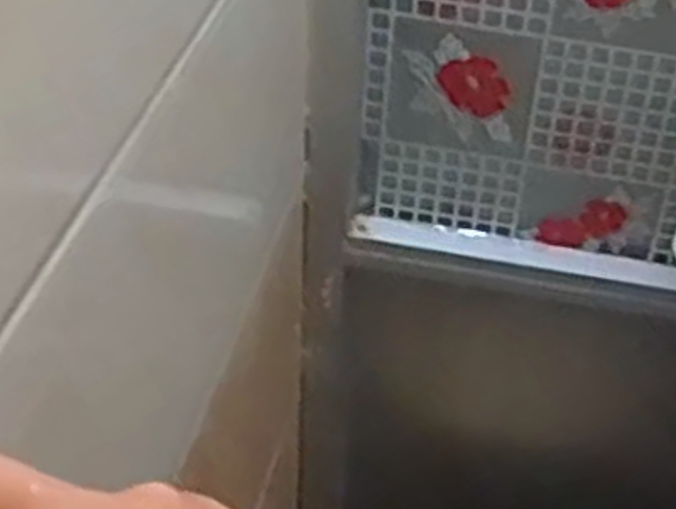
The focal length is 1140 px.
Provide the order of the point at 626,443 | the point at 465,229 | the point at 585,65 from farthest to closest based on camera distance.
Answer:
the point at 626,443 > the point at 465,229 > the point at 585,65

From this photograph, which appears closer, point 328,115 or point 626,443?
point 328,115

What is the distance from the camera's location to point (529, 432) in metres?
1.335

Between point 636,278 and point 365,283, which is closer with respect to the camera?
point 636,278

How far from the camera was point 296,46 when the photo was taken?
1.025 meters

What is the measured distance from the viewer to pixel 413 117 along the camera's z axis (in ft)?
3.555

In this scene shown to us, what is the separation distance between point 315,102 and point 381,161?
0.320ft

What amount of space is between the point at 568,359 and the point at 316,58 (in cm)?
43.0

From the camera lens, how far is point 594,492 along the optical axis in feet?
4.609

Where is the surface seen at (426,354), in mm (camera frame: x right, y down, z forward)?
(99, 111, 1280)

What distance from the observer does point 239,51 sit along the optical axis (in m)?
1.021

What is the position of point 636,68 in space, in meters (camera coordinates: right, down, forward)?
(0.262, -0.163, 0.979)

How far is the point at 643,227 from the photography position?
3.587 feet

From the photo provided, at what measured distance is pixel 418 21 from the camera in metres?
1.016

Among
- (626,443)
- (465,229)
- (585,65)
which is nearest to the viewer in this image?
(585,65)

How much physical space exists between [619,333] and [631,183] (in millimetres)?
166

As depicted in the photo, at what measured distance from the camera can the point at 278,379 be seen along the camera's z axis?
1217mm

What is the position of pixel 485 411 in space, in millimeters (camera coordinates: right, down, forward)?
(171, 181, 1327)

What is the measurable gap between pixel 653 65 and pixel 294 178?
35.8cm

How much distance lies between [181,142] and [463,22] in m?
0.279

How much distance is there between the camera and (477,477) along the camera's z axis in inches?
55.51

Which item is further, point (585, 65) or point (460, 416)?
point (460, 416)

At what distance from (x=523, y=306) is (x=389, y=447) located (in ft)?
1.105
